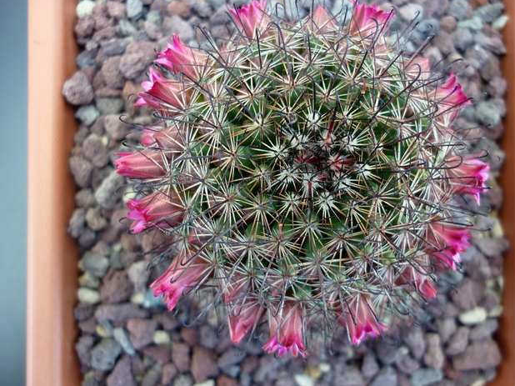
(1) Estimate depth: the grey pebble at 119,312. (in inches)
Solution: 5.4 inches
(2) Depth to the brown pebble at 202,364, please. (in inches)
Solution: 5.3 inches
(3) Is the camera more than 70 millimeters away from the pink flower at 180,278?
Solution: yes
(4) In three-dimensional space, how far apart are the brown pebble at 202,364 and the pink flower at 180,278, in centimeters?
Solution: 3.2 centimeters
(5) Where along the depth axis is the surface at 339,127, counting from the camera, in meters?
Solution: 0.099 meters
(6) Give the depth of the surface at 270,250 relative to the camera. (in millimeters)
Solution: 102 millimeters
